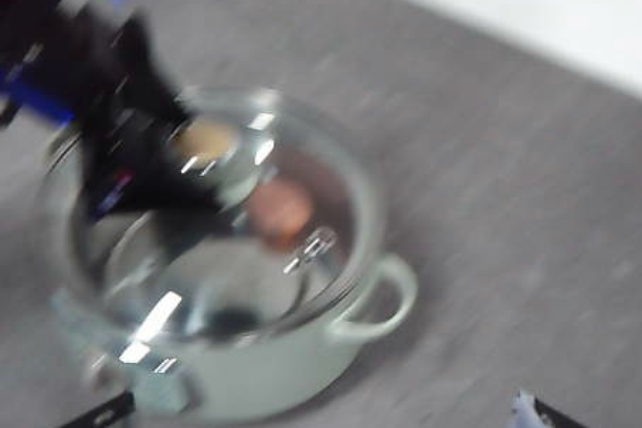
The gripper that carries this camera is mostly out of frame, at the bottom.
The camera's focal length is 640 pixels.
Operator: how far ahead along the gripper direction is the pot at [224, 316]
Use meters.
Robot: 0.352 meters
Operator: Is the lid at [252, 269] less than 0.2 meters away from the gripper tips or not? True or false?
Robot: false
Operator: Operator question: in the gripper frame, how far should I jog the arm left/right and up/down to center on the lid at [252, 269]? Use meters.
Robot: 0.062 meters left; 0.108 meters down
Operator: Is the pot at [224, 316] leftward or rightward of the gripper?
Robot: left
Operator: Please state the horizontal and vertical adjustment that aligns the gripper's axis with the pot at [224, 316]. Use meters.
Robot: 0.082 meters left; 0.136 meters down
